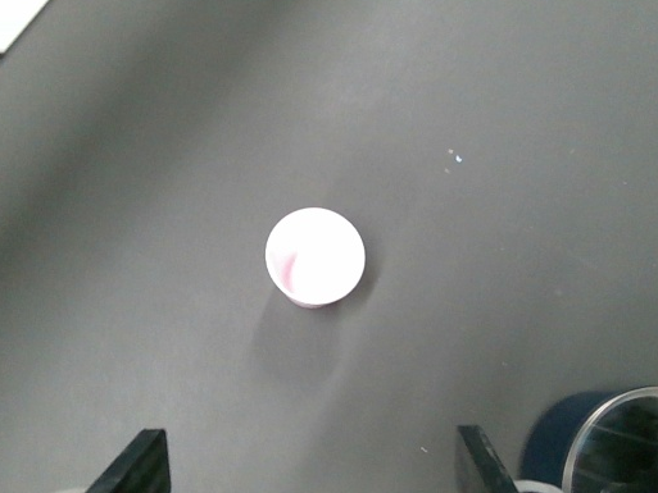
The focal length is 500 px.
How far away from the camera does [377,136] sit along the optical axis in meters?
0.510

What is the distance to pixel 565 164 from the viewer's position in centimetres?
52.1

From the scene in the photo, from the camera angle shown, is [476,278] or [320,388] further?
[476,278]

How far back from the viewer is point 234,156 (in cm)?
49.2

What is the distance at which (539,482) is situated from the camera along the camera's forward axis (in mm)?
400

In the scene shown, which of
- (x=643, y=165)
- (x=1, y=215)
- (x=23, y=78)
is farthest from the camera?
(x=643, y=165)

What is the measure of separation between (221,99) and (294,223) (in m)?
0.184

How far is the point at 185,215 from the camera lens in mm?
472

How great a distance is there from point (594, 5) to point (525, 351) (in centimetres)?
41.6

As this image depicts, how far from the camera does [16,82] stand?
494 millimetres

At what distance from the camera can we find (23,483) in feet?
1.316

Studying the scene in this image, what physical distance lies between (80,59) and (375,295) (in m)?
0.372

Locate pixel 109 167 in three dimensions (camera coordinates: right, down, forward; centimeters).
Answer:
(-20.6, -7.5, 47.8)

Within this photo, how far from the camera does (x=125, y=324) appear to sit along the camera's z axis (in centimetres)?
44.1

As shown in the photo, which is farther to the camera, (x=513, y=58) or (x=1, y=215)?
(x=513, y=58)

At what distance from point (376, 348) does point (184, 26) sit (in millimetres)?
381

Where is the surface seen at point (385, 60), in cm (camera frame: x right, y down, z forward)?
(6.0, -19.7, 53.5)

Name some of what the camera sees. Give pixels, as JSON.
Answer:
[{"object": "cup", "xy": [317, 259]}]
